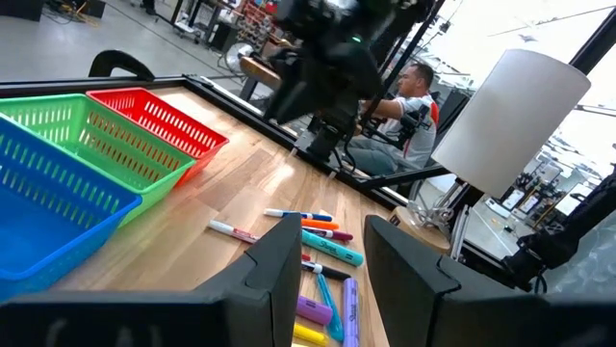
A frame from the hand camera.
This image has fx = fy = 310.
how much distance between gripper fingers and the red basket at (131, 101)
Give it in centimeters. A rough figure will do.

45 cm

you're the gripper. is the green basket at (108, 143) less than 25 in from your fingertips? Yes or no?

yes

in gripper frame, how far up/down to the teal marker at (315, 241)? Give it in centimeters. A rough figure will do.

down by 19 cm

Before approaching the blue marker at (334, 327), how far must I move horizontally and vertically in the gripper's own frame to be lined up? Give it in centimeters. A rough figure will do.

right by 1 cm / down by 21 cm

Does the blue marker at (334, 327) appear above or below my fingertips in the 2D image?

below

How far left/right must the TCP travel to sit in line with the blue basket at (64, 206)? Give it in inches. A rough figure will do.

left by 9 in

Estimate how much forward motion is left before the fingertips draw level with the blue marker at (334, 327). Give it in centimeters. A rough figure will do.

16 cm

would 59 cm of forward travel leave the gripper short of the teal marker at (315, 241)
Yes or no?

no

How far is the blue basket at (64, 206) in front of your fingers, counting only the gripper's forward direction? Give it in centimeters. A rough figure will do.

15 cm

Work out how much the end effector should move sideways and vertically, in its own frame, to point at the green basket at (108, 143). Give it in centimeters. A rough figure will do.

left by 25 cm / down by 3 cm

